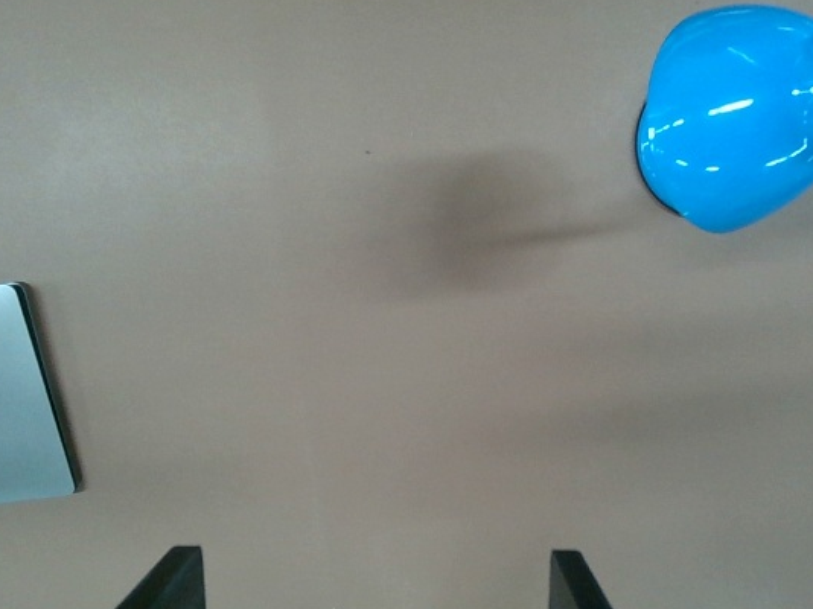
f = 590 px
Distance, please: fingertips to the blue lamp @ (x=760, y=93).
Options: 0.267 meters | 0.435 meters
0.267 meters

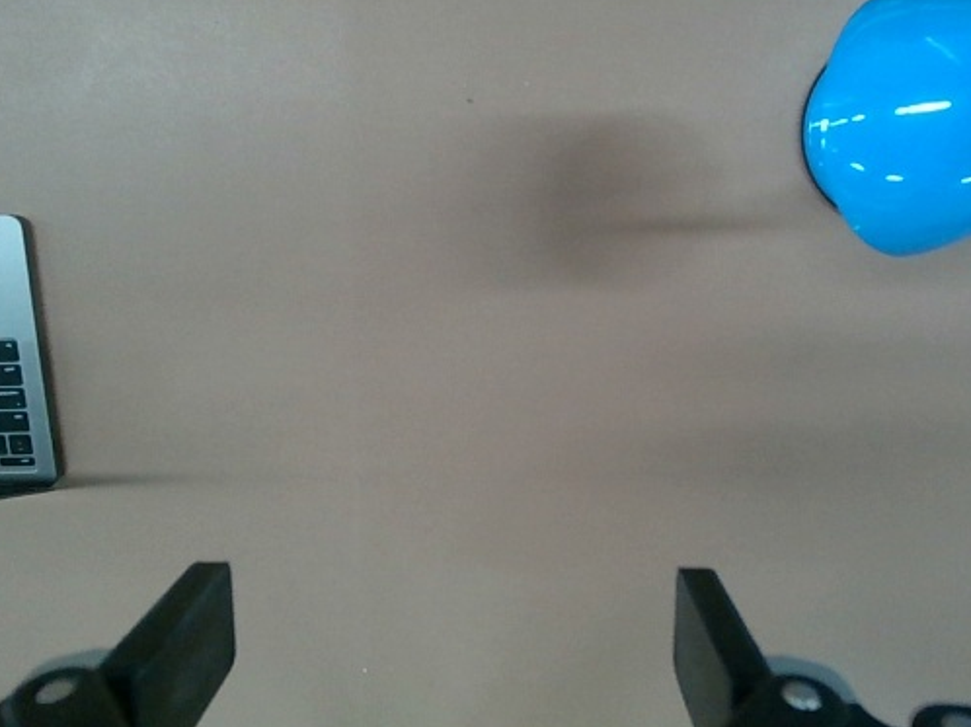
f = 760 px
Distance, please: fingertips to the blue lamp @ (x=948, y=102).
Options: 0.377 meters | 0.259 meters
0.259 meters

